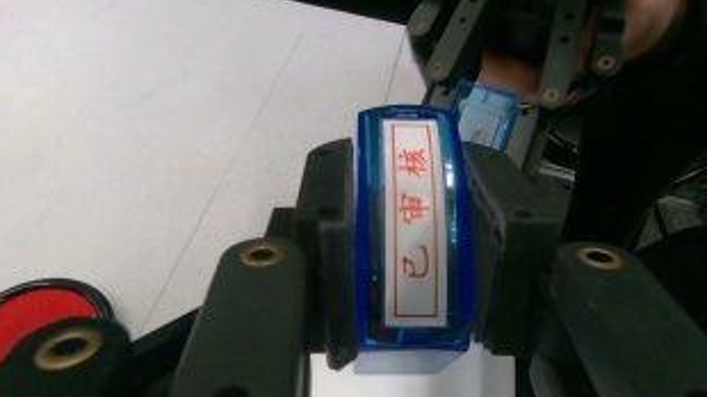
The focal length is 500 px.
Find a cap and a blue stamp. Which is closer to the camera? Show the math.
Cap: pixel (486, 110), depth ≈ 16.6 cm
Blue stamp: pixel (413, 242), depth ≈ 9.5 cm
Depths: 9.5 < 16.6
Closer to the camera: blue stamp
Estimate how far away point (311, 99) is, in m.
0.404
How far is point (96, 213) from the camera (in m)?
0.296
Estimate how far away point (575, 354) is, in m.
0.075
